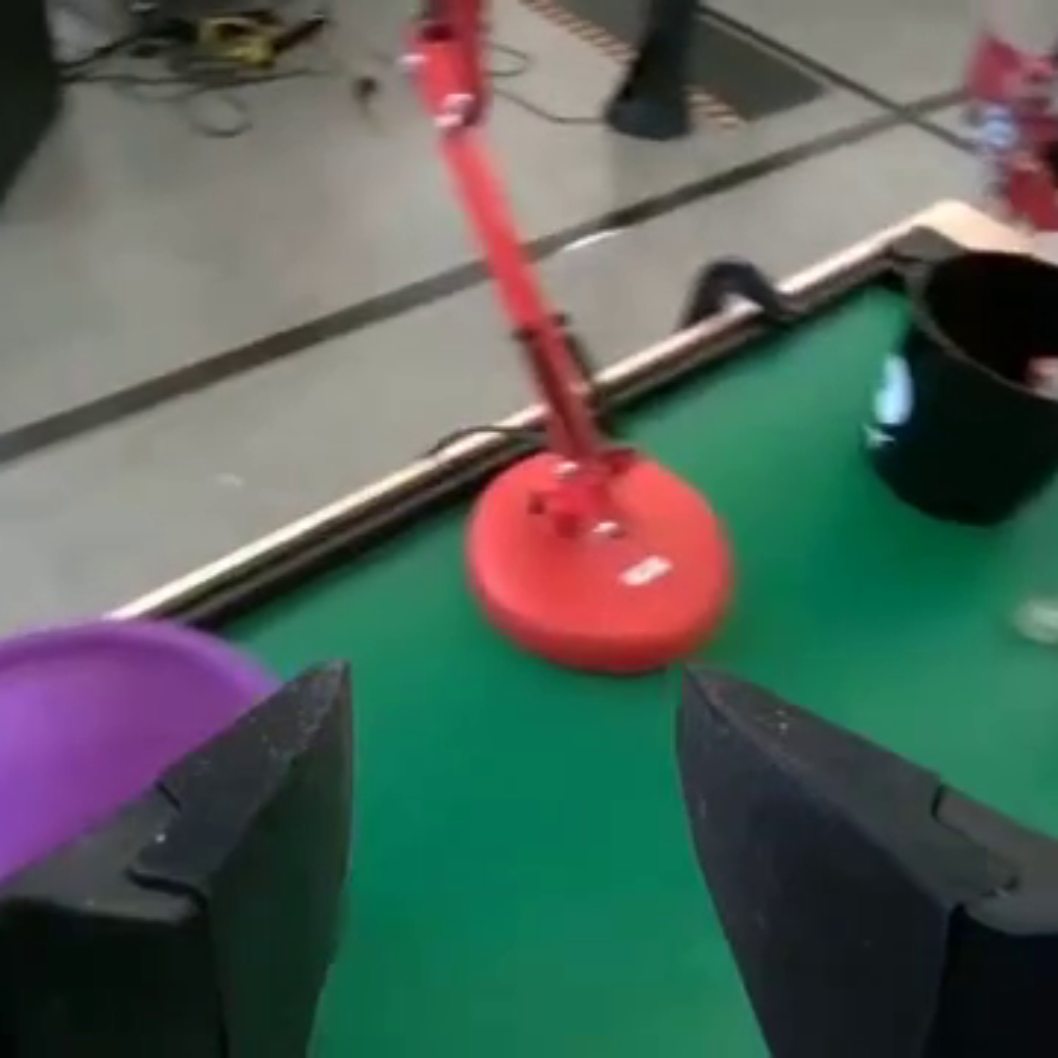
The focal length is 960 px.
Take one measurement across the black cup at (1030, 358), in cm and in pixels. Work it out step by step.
Real size ≈ 16.7 cm
Opposite edges: (984, 523), (1056, 269)
Size in the image = √((1056 - 984)² + (523 - 269)²) = 264 px
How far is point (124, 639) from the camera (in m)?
0.345
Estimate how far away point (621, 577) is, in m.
0.512
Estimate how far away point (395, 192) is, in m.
2.375
